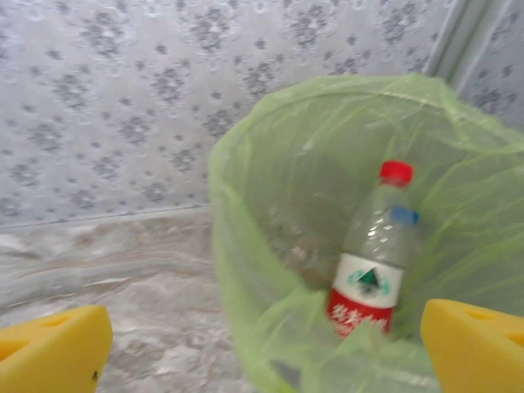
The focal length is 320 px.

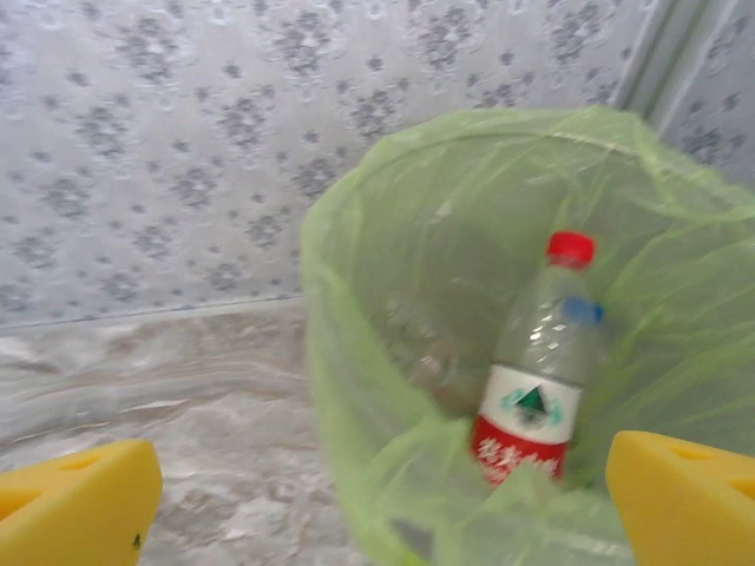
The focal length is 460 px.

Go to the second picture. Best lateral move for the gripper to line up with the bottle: right.
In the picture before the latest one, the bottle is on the right.
